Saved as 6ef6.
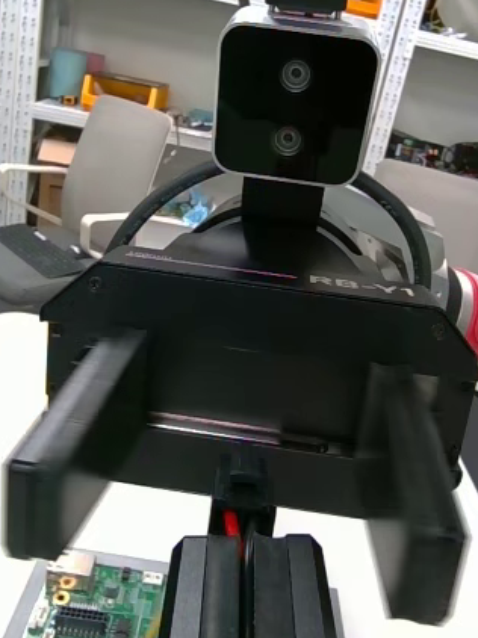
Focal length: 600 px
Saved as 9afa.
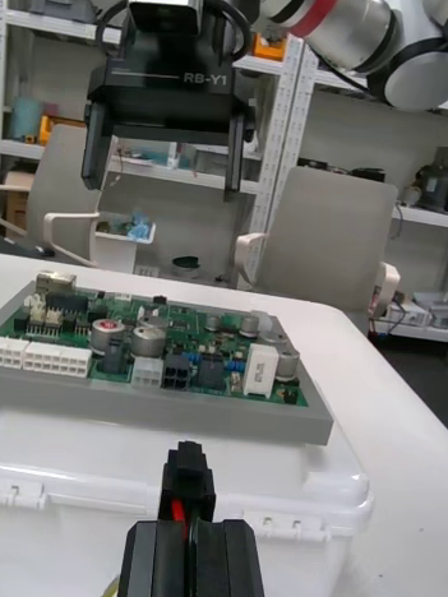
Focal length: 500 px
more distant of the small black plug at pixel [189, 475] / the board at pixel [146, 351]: The board.
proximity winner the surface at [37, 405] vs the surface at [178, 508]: The surface at [178, 508].
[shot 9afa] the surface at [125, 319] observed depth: 1.1 feet.
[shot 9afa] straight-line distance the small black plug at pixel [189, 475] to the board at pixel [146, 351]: 0.5 feet.
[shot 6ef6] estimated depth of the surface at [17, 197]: 7.1 feet.
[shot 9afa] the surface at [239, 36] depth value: 1.2 feet.
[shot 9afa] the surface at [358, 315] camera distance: 6.4 feet.
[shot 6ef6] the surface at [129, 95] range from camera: 7.9 feet.
